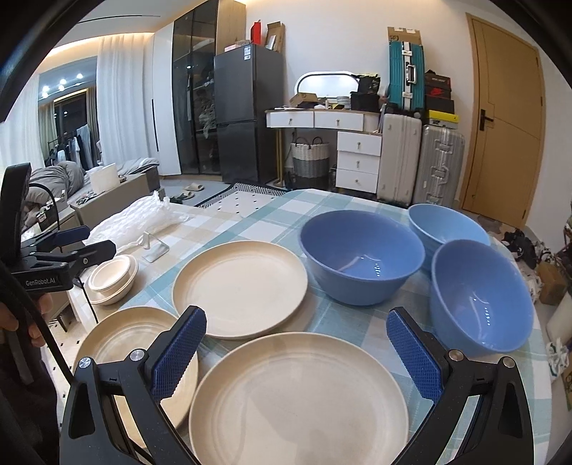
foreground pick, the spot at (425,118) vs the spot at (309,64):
the spot at (425,118)
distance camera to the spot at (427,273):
34cm
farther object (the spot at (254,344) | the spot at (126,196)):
the spot at (126,196)
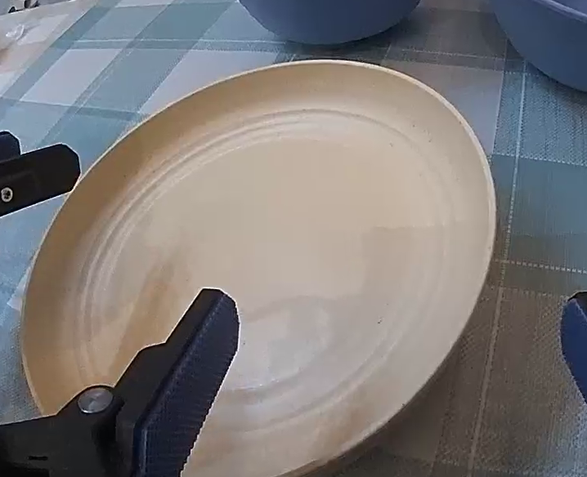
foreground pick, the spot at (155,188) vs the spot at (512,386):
the spot at (512,386)
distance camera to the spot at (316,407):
18cm
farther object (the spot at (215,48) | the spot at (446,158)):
the spot at (215,48)
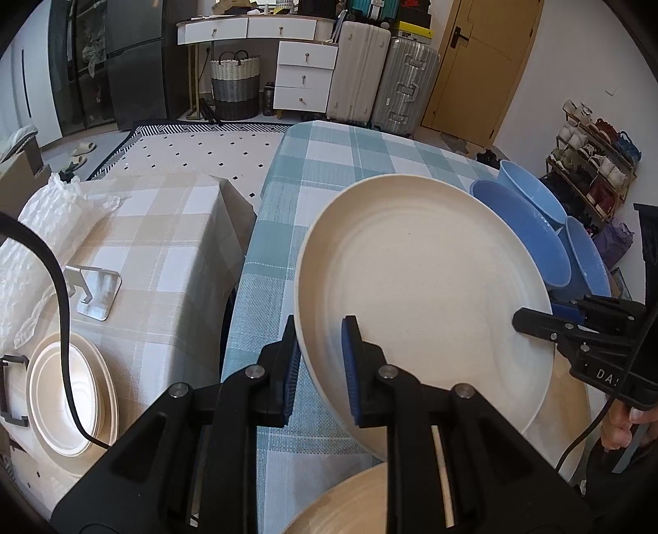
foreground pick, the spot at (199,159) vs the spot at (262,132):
the spot at (199,159)
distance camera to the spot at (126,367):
25cm
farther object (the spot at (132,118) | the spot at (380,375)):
the spot at (132,118)
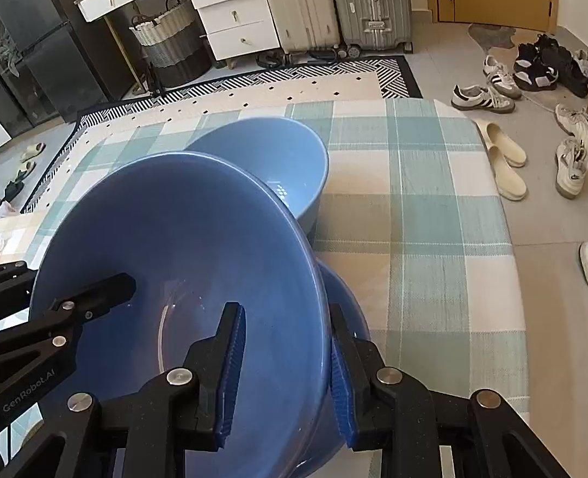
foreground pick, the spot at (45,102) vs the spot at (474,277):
the spot at (474,277)
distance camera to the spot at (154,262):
17cm
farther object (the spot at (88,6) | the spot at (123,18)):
the spot at (123,18)
